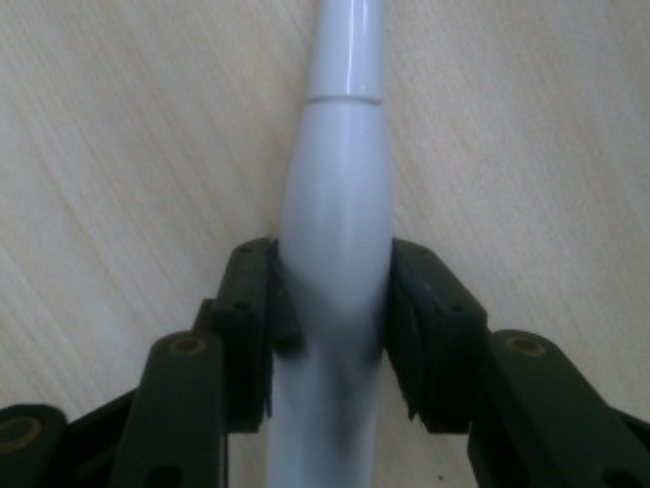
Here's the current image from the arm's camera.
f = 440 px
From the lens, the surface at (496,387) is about 6.5 centimetres away.
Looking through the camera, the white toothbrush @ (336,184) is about 7.9 centimetres away.
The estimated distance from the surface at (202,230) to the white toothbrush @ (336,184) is 4.5 centimetres.
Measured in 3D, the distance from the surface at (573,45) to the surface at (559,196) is 3.4 centimetres.
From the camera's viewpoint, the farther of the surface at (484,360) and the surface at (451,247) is the surface at (451,247).
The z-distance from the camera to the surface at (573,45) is 10.5 centimetres.
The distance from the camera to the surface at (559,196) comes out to 11.2 centimetres.
